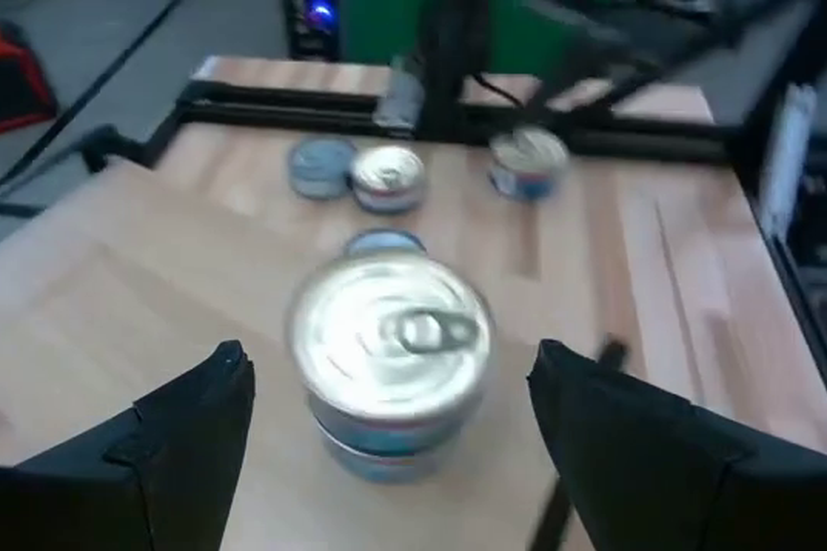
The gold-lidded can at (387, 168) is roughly 0.084m across.
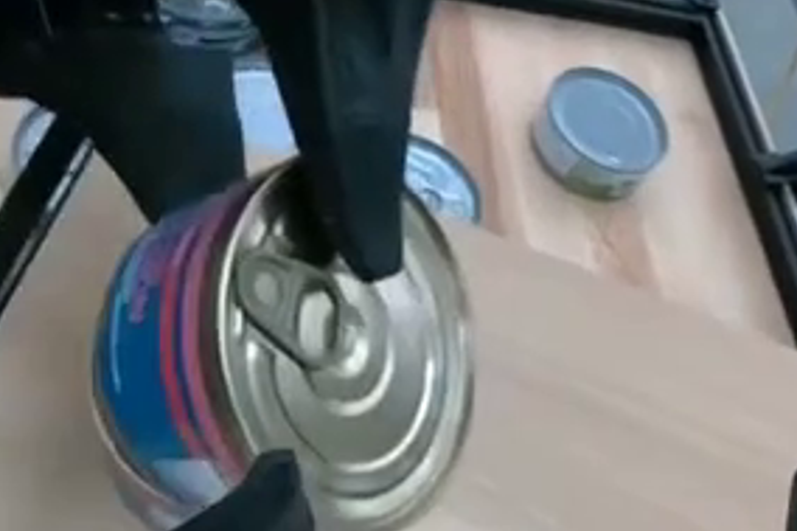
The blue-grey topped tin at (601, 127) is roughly 0.083m across.
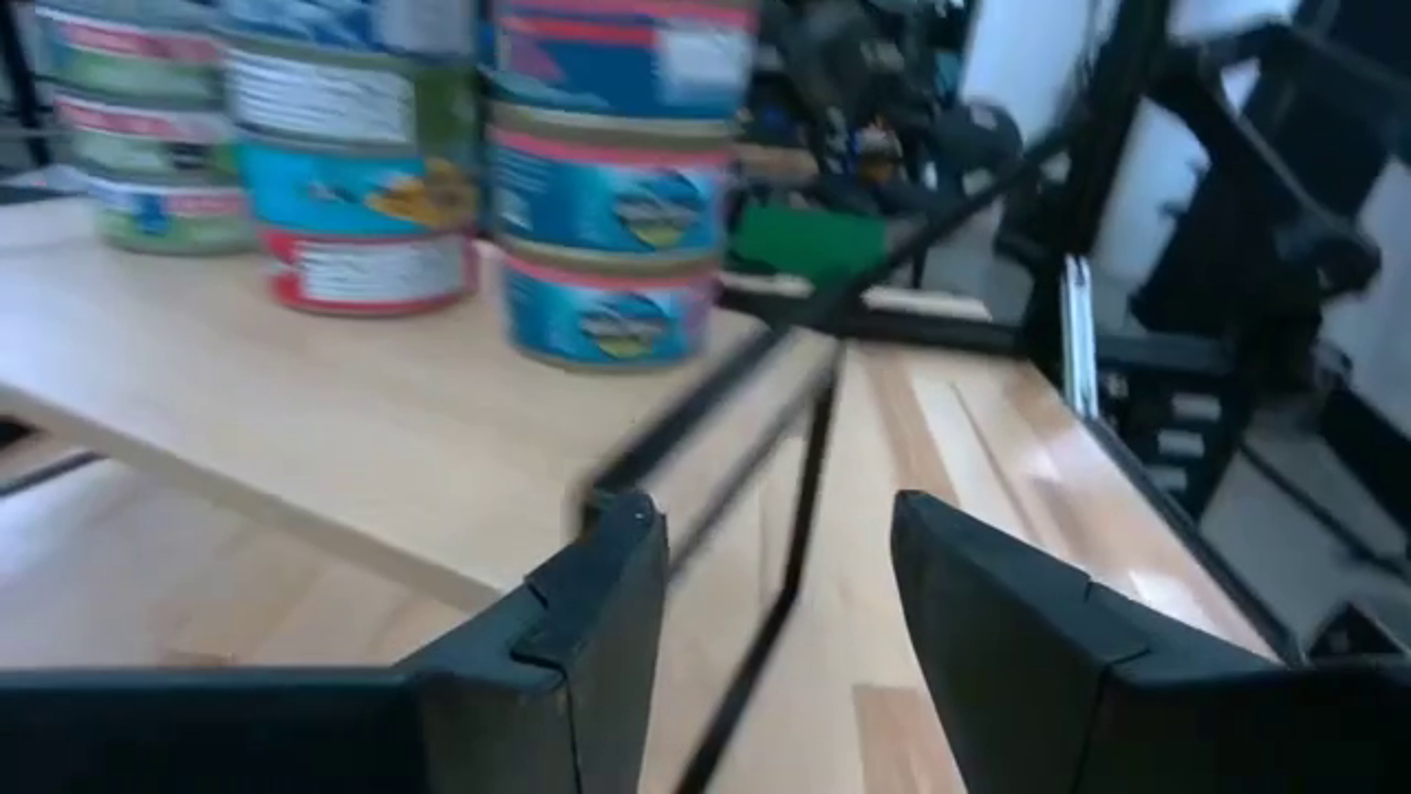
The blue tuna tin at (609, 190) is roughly 0.039m across.
